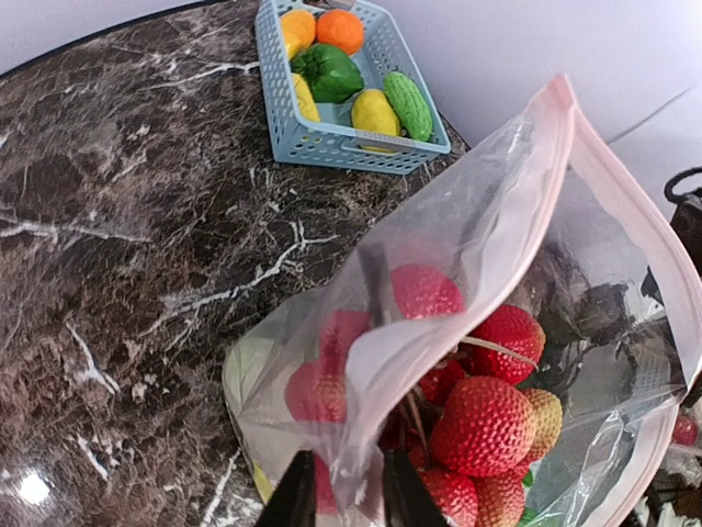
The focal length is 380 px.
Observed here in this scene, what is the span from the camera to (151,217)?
1.036 ft

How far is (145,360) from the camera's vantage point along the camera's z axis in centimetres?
27.3

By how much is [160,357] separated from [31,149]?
244 millimetres

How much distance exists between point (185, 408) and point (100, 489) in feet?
0.34

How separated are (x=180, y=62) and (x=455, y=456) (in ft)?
1.57

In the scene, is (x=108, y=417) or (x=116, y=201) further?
(x=116, y=201)

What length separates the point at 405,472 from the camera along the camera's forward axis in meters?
0.08

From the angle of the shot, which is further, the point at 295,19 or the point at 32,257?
the point at 295,19

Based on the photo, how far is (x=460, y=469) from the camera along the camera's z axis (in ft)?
0.38

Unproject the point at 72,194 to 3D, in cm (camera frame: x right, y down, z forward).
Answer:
(-24.8, -6.4, 28.2)

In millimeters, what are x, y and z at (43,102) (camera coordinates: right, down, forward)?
(-317, -172, 286)

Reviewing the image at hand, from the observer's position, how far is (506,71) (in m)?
0.56

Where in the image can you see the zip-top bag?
(598, 329)

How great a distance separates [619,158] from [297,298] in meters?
0.59

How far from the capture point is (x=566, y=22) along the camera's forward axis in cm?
44.1

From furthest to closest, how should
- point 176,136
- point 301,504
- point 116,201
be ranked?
1. point 176,136
2. point 116,201
3. point 301,504

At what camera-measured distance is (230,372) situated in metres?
0.29

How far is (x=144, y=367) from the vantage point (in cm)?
27.1
